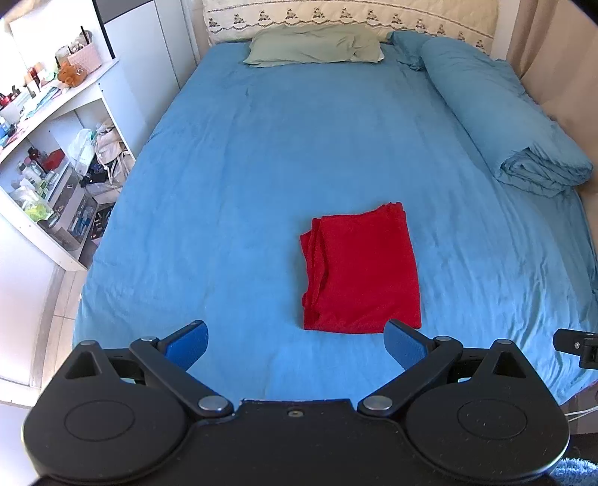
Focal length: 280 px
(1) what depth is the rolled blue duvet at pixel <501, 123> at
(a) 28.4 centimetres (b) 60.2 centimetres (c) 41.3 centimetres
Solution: (b)
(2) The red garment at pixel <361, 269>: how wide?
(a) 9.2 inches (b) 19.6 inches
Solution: (a)
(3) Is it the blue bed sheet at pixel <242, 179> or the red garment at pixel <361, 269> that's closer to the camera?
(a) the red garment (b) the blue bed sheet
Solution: (a)
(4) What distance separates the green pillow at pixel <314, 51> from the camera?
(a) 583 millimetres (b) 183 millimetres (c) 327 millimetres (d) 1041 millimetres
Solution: (d)
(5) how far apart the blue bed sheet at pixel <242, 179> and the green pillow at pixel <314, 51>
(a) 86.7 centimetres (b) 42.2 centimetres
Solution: (a)
